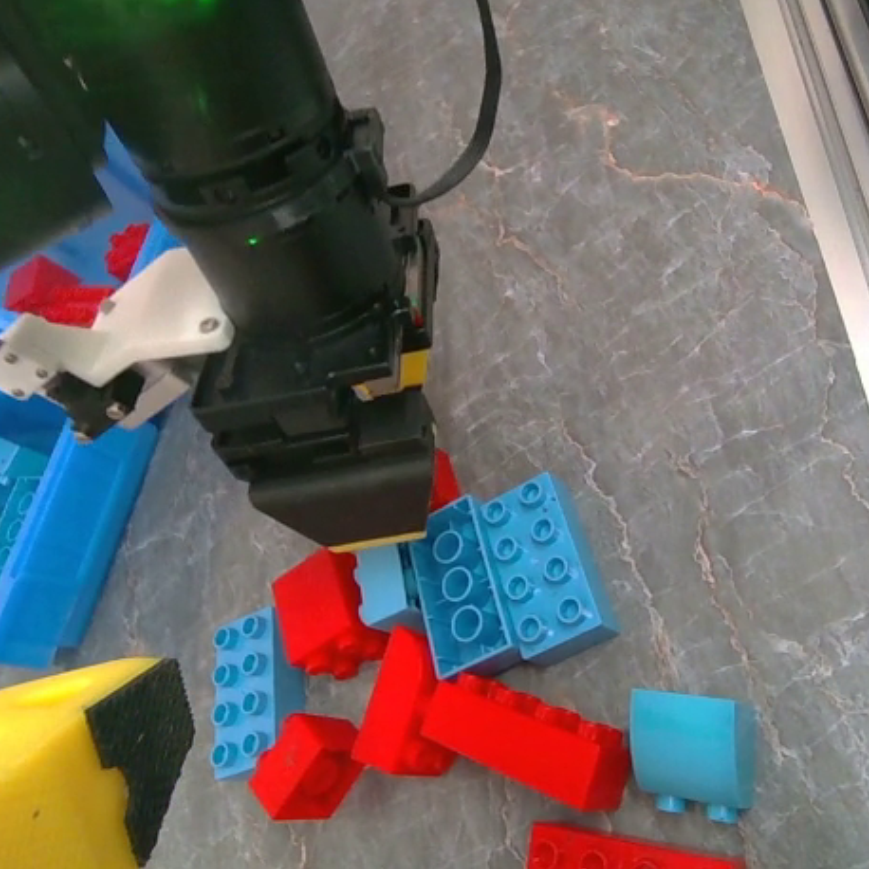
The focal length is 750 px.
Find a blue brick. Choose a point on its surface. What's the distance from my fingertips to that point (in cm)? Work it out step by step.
Where the fingertips would meet: pixel (548, 695), depth ≈ 9.4 cm
Blue brick: pixel (258, 687), depth ≈ 30.7 cm
Ahead = object depth - fingertip depth = 30.7 - 9.4 = 21.3 cm
Right of the fingertips ≈ -11.7 cm
Down from the fingertips ≈ 7.6 cm
Distance = √(ahead² + right² + down²) = √(21.3² + (-11.7)² + 7.6²) = 25.5 cm
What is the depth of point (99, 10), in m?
0.149
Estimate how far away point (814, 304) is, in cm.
28.8
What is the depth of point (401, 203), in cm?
24.5
